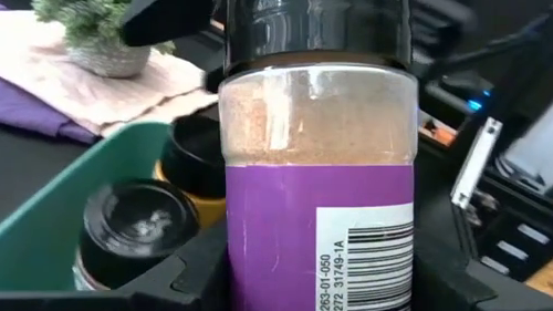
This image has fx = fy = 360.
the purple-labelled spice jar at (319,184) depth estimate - 7 cm
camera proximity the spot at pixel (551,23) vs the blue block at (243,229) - no blue block visible
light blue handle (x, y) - not in frame
